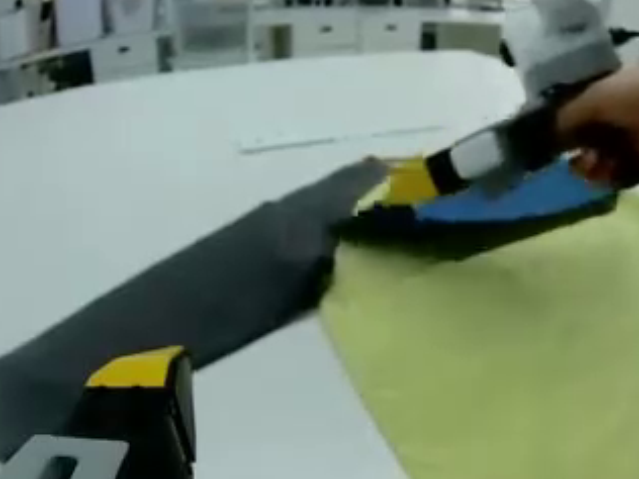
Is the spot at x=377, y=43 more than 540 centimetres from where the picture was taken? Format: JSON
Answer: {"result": false}
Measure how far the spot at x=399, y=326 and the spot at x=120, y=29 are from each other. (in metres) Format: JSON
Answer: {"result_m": 2.426}
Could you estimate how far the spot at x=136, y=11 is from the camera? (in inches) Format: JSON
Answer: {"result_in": 79.4}
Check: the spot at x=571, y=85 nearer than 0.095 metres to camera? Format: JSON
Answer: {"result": false}
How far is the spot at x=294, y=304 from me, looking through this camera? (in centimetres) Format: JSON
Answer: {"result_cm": 29.3}
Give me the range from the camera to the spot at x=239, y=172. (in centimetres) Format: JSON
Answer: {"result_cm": 48.1}
